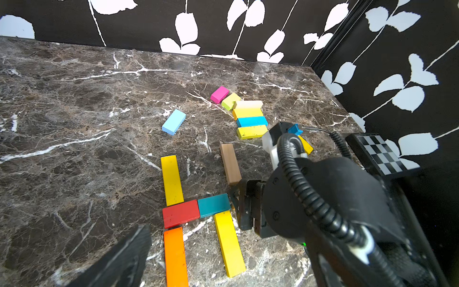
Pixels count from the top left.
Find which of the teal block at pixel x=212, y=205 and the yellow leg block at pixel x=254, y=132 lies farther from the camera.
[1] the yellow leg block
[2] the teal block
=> 1
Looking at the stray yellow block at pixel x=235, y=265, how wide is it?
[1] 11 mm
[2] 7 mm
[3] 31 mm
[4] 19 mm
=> 3
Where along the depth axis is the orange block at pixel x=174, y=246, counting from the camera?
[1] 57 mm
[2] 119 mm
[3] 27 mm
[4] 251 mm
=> 4
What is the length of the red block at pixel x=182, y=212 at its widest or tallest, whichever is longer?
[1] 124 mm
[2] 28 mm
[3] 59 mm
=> 3
